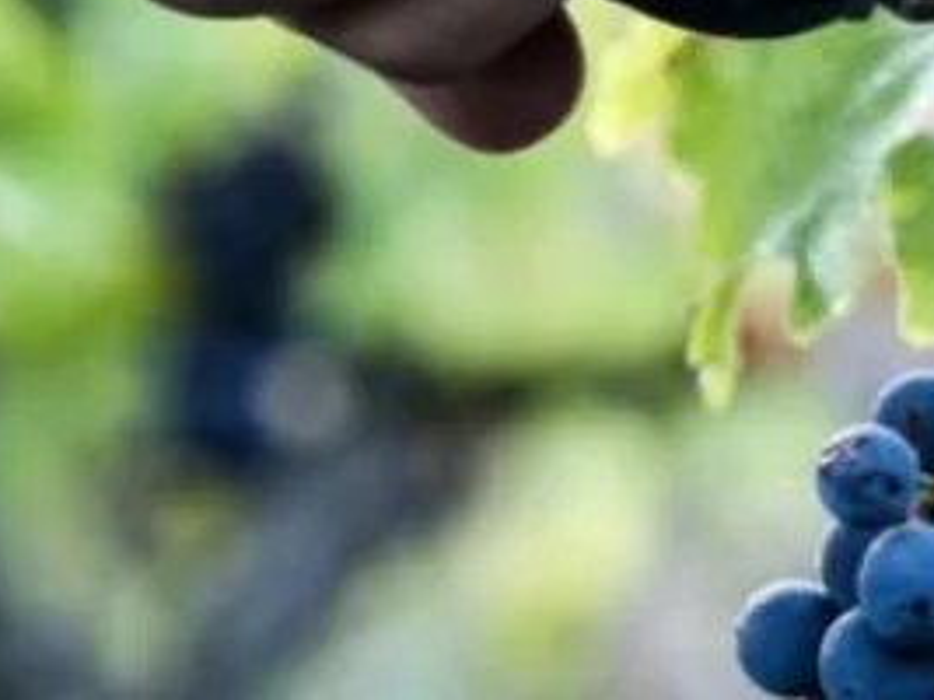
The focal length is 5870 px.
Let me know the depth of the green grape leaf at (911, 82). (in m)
0.71
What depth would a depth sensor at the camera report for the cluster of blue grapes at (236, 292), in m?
2.00
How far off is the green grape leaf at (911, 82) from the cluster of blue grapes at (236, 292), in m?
1.31
